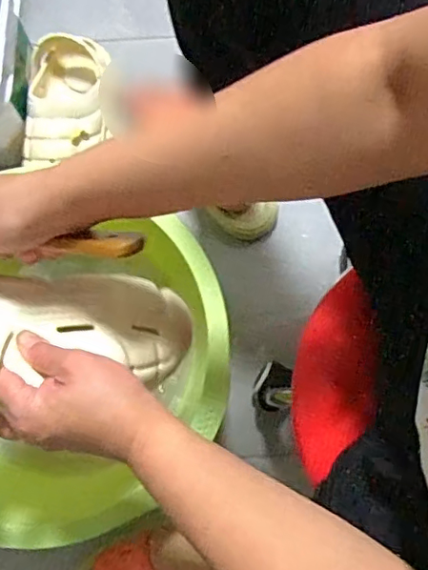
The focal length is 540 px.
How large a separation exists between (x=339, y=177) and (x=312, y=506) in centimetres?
19.5

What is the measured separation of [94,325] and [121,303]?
3.1cm

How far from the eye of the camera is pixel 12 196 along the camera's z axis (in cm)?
34.0

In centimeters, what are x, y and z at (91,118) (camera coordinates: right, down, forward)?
(-15.6, -21.4, 68.2)

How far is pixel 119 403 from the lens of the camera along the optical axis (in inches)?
13.80

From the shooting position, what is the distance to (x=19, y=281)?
0.415 m

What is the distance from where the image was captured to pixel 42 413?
0.348m

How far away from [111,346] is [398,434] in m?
0.228

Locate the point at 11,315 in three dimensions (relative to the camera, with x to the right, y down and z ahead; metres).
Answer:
(-0.148, 0.021, 0.400)

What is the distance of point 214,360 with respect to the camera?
1.822 feet

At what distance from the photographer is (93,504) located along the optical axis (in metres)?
0.528

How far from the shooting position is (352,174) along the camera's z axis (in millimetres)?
302

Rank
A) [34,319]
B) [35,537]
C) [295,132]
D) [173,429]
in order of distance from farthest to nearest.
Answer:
[35,537] → [34,319] → [173,429] → [295,132]

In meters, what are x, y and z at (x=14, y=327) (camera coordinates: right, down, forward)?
(-0.145, 0.030, 0.397)

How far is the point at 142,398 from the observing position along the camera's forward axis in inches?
14.11

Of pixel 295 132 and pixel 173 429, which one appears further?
pixel 173 429

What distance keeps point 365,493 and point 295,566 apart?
0.136 metres

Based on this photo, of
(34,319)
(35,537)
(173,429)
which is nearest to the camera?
(173,429)

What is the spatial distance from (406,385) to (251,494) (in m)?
0.160

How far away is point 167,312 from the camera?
465 millimetres

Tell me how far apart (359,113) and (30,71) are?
0.572 metres

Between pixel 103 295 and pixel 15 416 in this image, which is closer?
pixel 15 416
